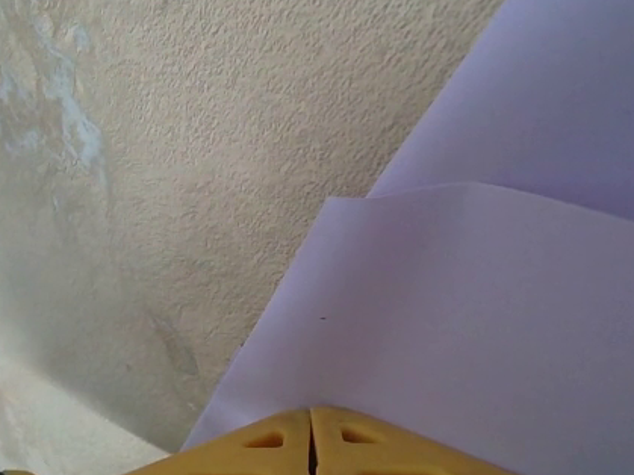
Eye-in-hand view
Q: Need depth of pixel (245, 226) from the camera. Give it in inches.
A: It's about 3.4 inches away.
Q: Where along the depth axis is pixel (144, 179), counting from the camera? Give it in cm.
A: That's 9.9 centimeters.
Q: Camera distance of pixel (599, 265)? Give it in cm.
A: It's 5.5 centimeters away.
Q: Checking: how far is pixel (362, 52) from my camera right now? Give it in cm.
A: Its depth is about 6.4 centimeters.
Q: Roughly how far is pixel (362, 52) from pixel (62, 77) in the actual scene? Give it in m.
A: Somewhere around 0.064 meters.
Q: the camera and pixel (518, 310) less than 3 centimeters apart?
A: No.
